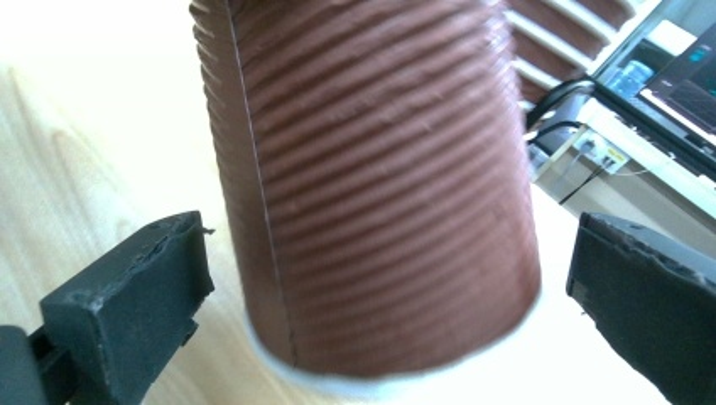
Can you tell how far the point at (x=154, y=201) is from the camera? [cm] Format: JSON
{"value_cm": 16.1}

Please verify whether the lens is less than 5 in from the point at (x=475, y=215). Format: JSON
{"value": true}

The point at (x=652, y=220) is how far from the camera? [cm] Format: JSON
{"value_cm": 130.0}

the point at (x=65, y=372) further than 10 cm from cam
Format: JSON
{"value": false}

